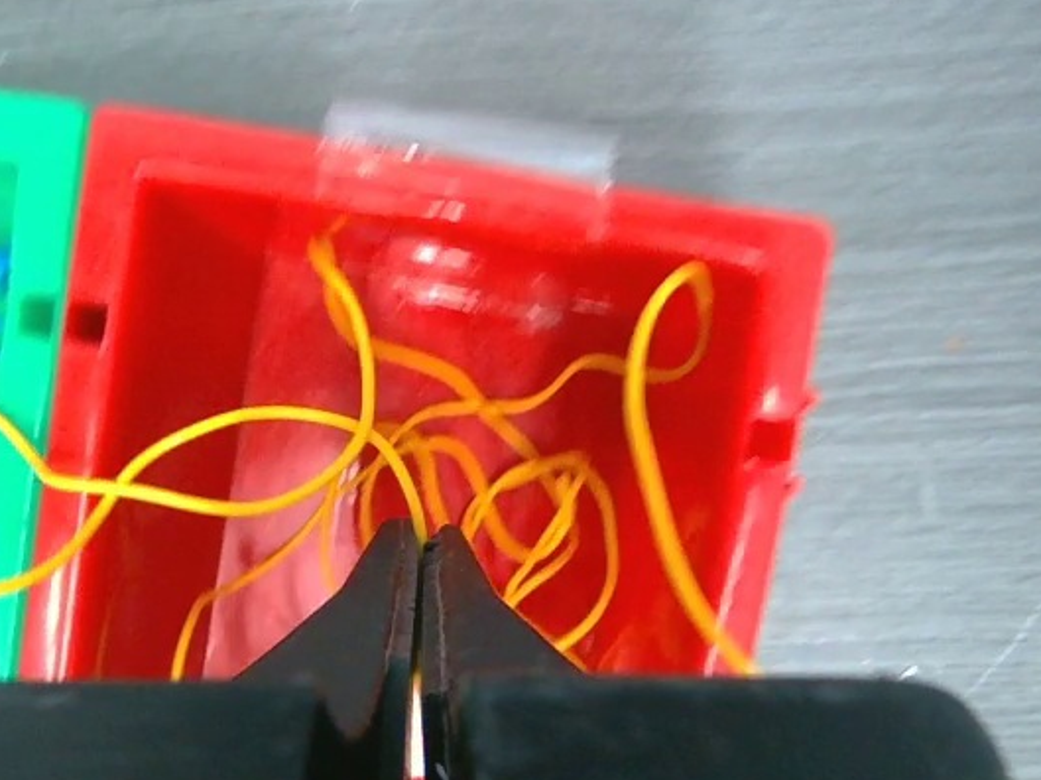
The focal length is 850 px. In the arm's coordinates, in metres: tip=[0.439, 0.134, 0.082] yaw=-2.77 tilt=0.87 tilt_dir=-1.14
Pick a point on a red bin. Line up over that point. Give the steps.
Red bin: pixel (209, 322)
Where the gripper would land: (438, 509)
Gap right in the image: about -0.046 m
Gap up in the image: about 0.042 m
Image right, in the arm's axes = (cos(yaw), sin(yaw)) = (cos(-2.77), sin(-2.77)) = (-0.932, -0.363)
Image up, in the arm's axes = (-sin(yaw), cos(yaw)) = (0.363, -0.932)
Move = gap right * image right + gap up * image up = -0.046 * (-0.932, -0.363) + 0.042 * (0.363, -0.932) = (0.058, -0.022) m
New position = tip + move = (0.439, 0.134) + (0.058, -0.022) = (0.497, 0.112) m
Length of the move = sqrt(0.058^2 + (-0.022)^2) = 0.062 m
Lined up before moving (within 0.02 m)? 0.062 >= 0.02, so no
